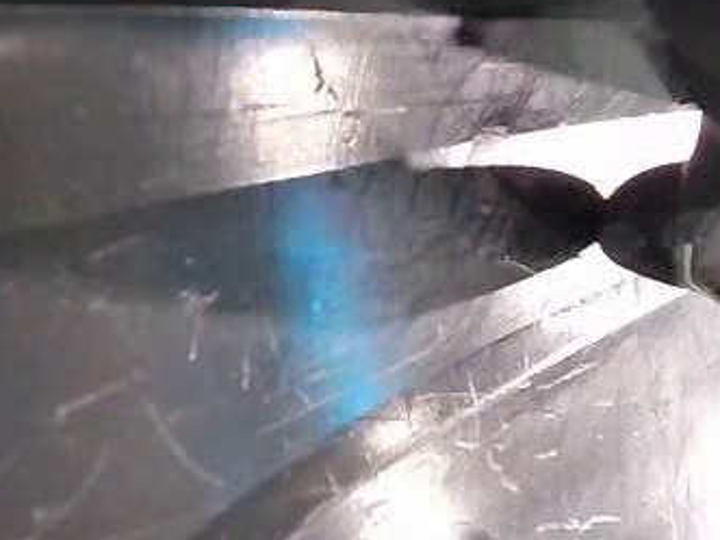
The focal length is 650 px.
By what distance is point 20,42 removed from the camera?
2.66 inches

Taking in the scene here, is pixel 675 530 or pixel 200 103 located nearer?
pixel 200 103

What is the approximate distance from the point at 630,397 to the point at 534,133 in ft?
0.163

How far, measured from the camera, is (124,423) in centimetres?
7.3

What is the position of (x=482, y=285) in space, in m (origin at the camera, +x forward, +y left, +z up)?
(0.096, -0.018, -0.002)

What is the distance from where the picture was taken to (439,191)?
3.66 inches

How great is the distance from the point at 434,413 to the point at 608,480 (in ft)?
0.127

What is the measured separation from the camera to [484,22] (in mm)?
97

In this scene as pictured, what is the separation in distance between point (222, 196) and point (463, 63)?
42mm

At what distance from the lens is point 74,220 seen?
2.78 inches

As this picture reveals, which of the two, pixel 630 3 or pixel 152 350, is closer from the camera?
pixel 152 350

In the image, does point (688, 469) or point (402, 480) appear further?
point (688, 469)

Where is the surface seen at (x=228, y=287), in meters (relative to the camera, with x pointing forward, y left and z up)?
(0.080, 0.015, -0.002)

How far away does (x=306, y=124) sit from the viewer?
0.084 m

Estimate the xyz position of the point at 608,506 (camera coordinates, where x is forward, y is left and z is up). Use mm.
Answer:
(107, -41, -39)

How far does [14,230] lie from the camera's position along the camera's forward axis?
0.068 metres

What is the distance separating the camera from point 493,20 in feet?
0.321

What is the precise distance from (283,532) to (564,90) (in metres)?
0.079

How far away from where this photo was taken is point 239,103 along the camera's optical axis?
7.9 centimetres

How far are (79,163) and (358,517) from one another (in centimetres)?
5.1
